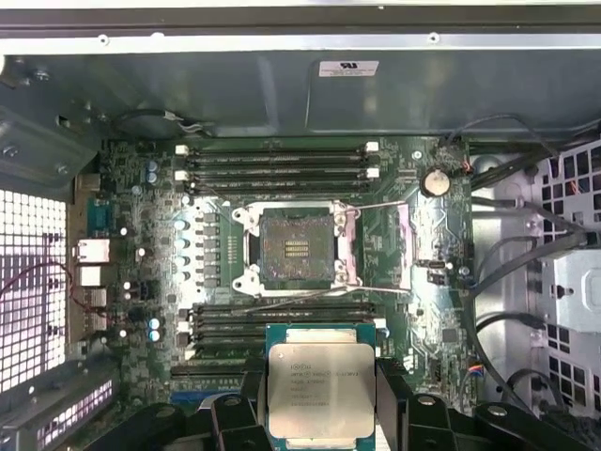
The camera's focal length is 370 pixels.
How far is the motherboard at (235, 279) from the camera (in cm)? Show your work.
True span: about 30.6 cm
Endpoints: (78, 287), (471, 269)
Apparent span = sqrt((471 - 78)^2 + (287 - 269)^2) = 393 px
Distance from the camera = focal length * true span / apparent span = 370 * 30.6 / 393 = 28.8 cm
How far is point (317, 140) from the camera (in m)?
0.304
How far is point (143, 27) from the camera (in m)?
0.154
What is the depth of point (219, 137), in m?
0.305
